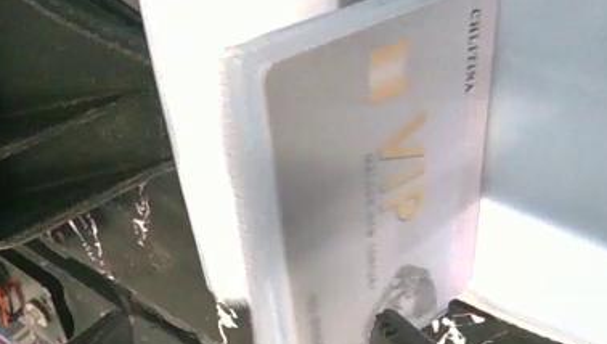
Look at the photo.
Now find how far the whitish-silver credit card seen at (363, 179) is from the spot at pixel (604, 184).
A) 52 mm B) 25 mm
A)
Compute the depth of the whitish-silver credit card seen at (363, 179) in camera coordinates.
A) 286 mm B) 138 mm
B)
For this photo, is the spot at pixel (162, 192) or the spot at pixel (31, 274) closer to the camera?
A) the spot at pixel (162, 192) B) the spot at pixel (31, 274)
A)
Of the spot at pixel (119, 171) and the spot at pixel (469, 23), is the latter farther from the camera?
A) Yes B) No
B)
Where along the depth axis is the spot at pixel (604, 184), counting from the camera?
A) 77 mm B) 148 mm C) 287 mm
B)
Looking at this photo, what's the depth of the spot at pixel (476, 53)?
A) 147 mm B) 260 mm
A)
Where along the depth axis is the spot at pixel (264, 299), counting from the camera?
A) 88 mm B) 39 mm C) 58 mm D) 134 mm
D)
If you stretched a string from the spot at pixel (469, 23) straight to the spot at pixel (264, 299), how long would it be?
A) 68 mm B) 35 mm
A)
